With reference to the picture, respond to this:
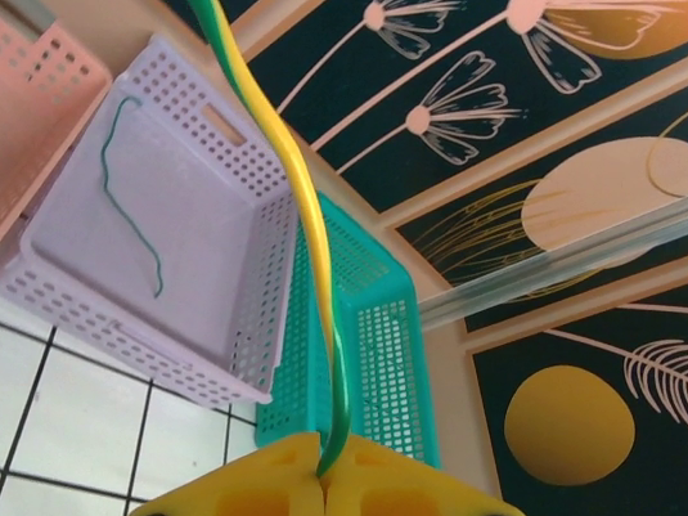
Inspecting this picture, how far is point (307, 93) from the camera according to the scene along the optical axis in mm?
618

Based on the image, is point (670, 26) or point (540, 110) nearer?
point (670, 26)

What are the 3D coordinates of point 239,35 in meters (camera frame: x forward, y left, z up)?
(0.557, 0.114, 0.243)

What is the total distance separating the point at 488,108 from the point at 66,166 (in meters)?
0.489

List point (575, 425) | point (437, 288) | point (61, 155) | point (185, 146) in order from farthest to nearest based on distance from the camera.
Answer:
point (437, 288) > point (575, 425) > point (185, 146) > point (61, 155)

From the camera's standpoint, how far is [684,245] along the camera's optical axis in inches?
30.90

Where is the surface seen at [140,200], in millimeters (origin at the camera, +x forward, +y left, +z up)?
(537, 218, 62)

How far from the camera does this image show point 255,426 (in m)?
0.548

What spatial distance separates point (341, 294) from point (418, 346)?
5.89 inches

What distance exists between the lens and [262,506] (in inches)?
2.78

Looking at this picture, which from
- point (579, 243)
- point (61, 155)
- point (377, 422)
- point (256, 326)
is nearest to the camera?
point (61, 155)

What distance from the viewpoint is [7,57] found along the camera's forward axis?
424 mm

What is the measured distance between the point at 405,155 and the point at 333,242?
156mm

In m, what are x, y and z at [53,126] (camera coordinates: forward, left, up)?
(0.462, 0.271, 0.122)

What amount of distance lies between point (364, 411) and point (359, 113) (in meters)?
0.403

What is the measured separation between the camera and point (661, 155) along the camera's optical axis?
719 millimetres

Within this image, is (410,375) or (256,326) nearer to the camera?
(256,326)

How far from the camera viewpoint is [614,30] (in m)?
0.575

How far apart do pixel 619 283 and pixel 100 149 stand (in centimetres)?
76.1

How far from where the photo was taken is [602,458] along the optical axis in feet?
2.329

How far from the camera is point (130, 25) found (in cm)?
53.9

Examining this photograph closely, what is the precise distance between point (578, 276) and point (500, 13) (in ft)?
1.554

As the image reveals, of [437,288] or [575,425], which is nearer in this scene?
[575,425]
